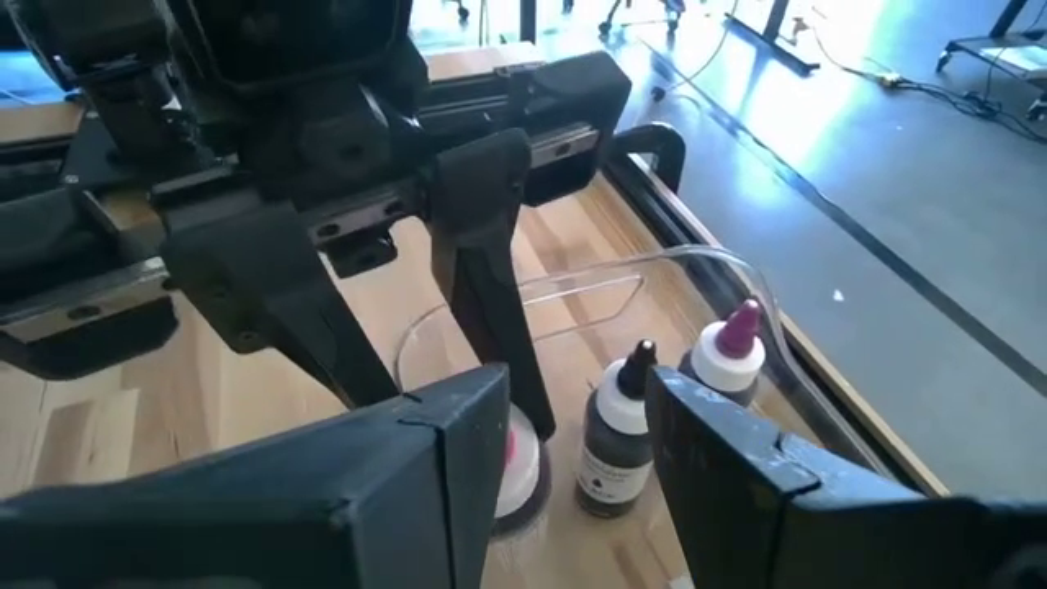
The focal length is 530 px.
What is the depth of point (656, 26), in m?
2.906
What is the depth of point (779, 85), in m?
2.468
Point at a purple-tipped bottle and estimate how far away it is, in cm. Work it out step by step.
Pixel: (722, 362)
Opposite edges: (706, 329), (762, 361)
Apparent size = sqrt((762 - 706)^2 + (361 - 329)^2) = 64 px
True size: about 2.6 cm
Depth = focal length * true size / apparent size = 530 * 2.6 / 64 = 21.5 cm
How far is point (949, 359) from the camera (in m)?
1.393
